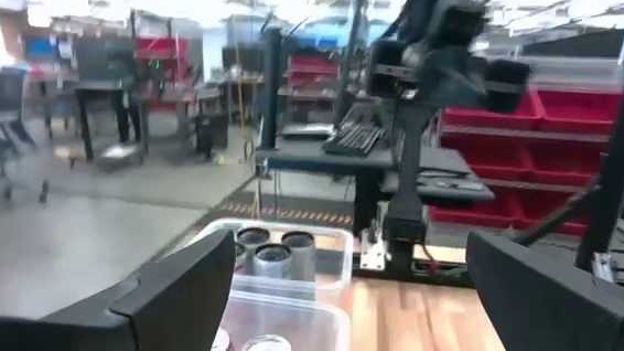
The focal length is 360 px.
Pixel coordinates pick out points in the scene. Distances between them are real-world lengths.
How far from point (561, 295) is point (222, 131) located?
5.562 m

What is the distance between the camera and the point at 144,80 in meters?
4.950

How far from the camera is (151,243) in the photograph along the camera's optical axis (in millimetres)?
2750

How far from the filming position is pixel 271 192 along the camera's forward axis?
367.7 cm

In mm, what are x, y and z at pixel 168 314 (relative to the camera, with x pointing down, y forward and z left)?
(27, 69, 28)

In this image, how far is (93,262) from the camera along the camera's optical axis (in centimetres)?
246.5

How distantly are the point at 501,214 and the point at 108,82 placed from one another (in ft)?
16.066

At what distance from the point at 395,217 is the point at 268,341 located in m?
0.389

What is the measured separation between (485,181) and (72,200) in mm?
3742

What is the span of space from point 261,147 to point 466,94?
987 mm

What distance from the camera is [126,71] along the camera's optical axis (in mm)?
4839

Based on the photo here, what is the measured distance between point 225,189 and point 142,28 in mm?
2568

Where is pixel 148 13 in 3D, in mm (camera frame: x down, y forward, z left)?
(-2110, 4725, 2137)

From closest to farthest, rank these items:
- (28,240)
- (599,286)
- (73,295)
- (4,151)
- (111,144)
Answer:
(599,286)
(73,295)
(28,240)
(4,151)
(111,144)

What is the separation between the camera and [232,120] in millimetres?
5436

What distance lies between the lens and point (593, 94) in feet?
7.576

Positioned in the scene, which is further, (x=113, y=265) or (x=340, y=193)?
(x=340, y=193)

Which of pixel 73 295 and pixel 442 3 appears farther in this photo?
pixel 73 295

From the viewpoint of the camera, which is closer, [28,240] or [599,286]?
[599,286]

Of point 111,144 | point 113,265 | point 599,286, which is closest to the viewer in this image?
point 599,286

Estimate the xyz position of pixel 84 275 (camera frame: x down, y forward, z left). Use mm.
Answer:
(642, 2297, 1461)

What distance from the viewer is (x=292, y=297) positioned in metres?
0.467

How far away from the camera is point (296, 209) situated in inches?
130.06
